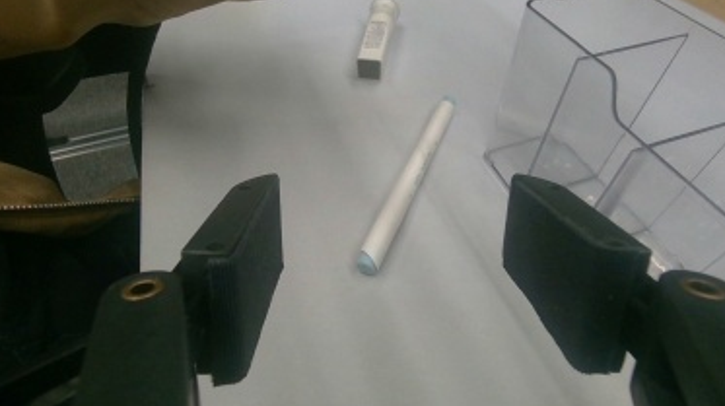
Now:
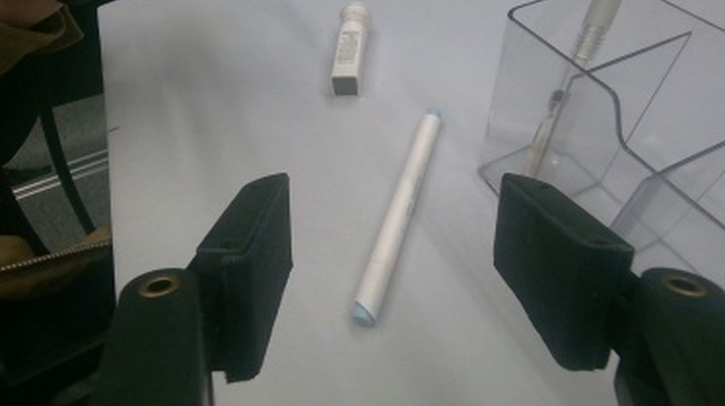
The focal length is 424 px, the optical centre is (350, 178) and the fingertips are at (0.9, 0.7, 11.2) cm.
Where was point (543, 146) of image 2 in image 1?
[545, 132]
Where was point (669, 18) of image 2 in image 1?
[670, 20]
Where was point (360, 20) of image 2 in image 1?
[388, 12]
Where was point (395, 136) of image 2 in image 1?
[411, 118]
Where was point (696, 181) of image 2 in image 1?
[687, 162]
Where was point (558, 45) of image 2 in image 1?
[570, 32]
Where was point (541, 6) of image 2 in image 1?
[559, 0]
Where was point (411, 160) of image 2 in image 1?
[424, 139]
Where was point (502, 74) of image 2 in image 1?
[516, 60]
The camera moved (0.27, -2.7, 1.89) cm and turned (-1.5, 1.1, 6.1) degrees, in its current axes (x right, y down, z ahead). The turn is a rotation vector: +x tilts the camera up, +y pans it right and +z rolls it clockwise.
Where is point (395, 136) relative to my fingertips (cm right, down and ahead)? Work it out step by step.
Same point in image 1: (411, 118)
Lens distortion: small
With the camera's turn undone = (411, 118) rotated by (1.5, -1.1, -6.1) degrees = (396, 101)
Parallax in y = 101 - 136 = -35 px
Pixels from centre = 101 - 178 = -77 px
Depth = (focal length * move down - pixels from centre * move ahead) / parallax = (424 * (-2.7) - (-77) * 1.89) / (-35) = (-1144.8 - (-145.53)) / (-35) = -999.27 / (-35) = 28.6 cm
Right of the camera = (x - centre x) * depth / focal length = (395 - 350) * 28.6 / 424 = 3.0 cm
Down from the camera = (y - centre y) * depth / focal length = (136 - 178) * 28.6 / 424 = -2.8 cm
Offset = (right, down, depth) - fingertips = (3.0, -2.8, 28.6) - (0.9, 0.7, 11.2) = (2.1, -3.5, 17.4) cm
If I closed now, would that point be between the fingertips? no
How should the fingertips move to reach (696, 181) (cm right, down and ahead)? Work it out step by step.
Same point in image 1: (687, 162)
Lens distortion: small
With the camera's turn undone = (687, 162) rotated by (1.5, -1.1, -6.1) degrees = (671, 116)
Parallax in y = 116 - 181 = -65 px
Pixels from centre = 116 - 178 = -62 px
Depth = (focal length * move down - pixels from centre * move ahead) / parallax = (424 * (-2.7) - (-62) * 1.89) / (-65) = (-1144.8 - (-117.18)) / (-65) = -1027.62 / (-65) = 15.8 cm
Right of the camera ~ 13.1 cm
Down from the camera ~ 0.1 cm
Offset = (right, down, depth) - fingertips = (13.1, 0.1, 15.8) - (0.9, 0.7, 11.2) = (12.2, -0.6, 4.6) cm
If I closed now, would that point be between the fingertips? no
